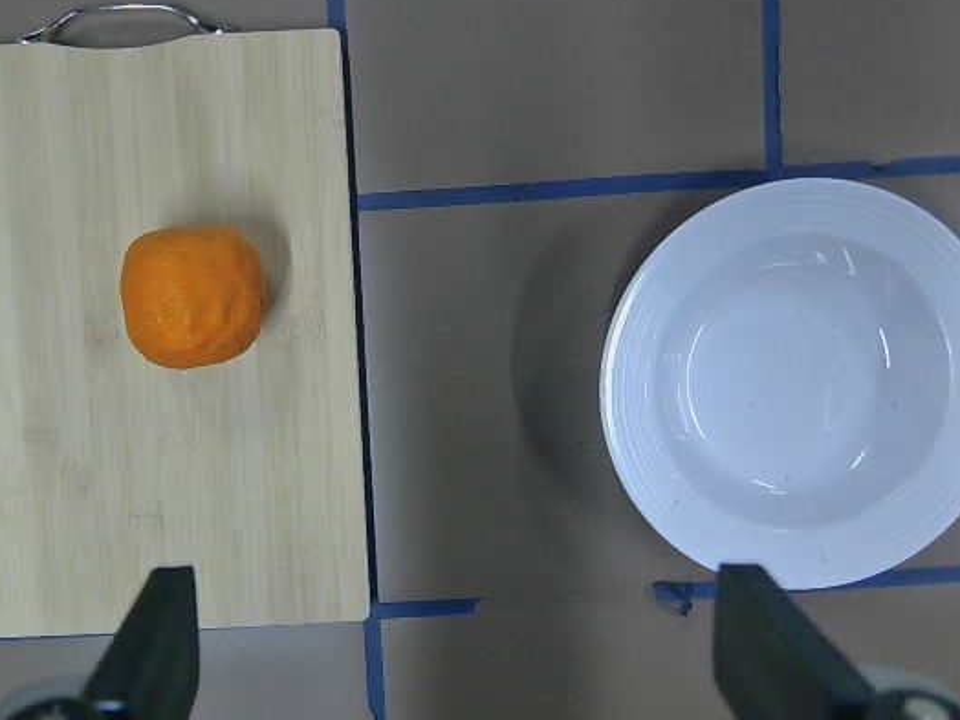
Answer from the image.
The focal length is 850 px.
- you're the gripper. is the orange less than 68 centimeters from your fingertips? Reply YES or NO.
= YES
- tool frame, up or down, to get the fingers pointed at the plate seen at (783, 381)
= down
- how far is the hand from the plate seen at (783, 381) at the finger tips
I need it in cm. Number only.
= 39.1
